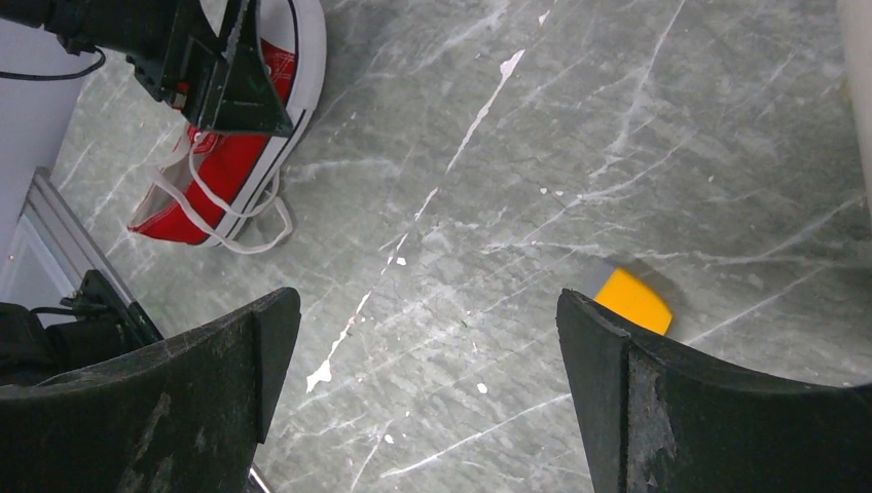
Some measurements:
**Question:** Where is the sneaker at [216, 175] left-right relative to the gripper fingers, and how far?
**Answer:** 19 centimeters to the left

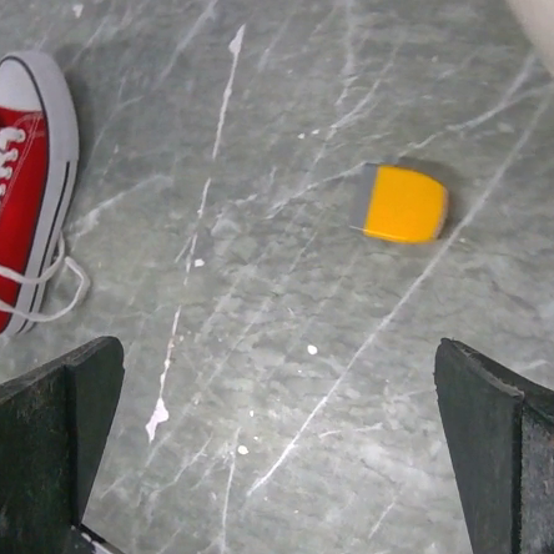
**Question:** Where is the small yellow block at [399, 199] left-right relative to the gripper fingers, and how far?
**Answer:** 6 centimeters to the right

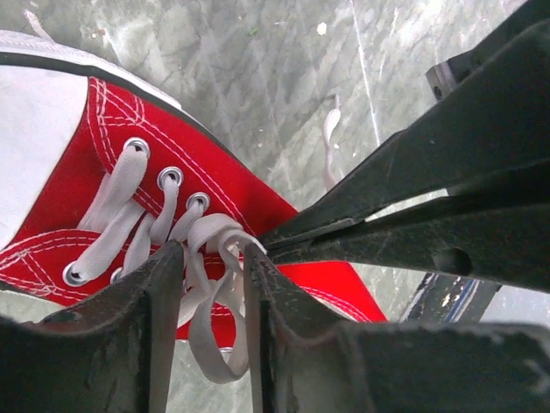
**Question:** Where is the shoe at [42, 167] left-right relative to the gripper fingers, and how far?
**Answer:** 5 centimeters to the left

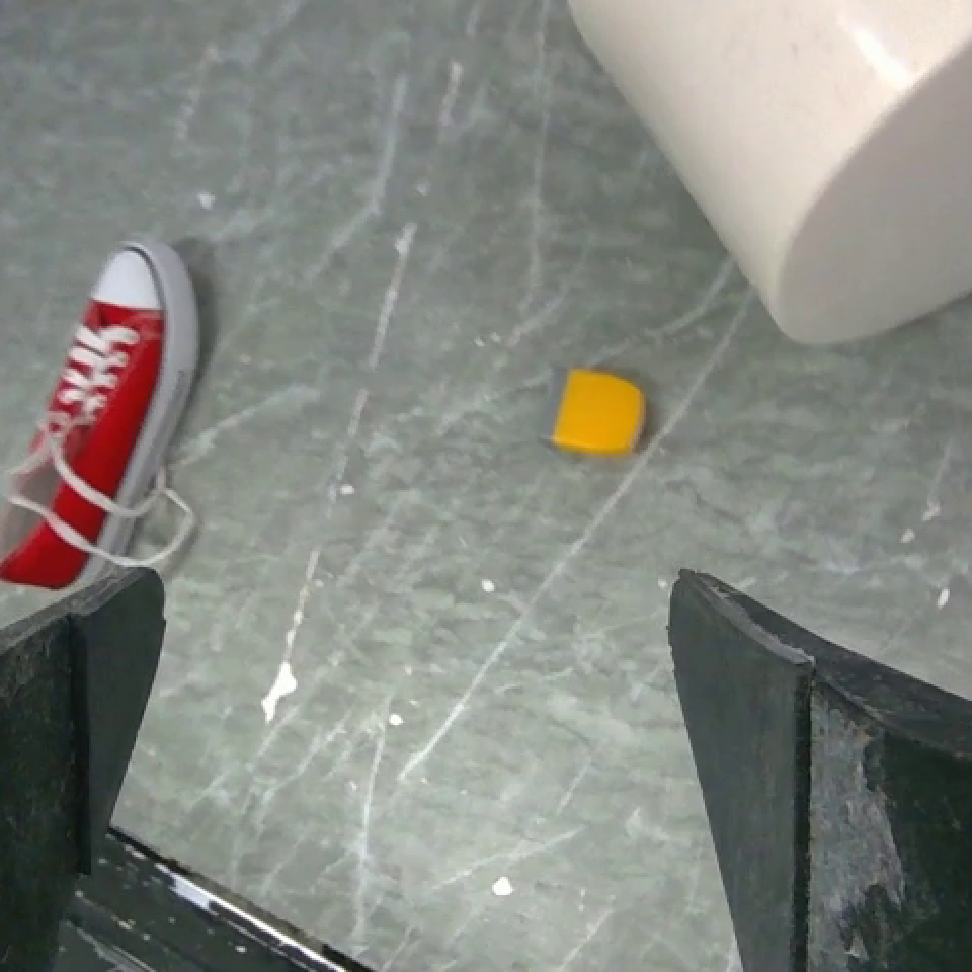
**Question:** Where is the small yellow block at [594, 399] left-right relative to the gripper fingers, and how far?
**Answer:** 8 centimeters to the right

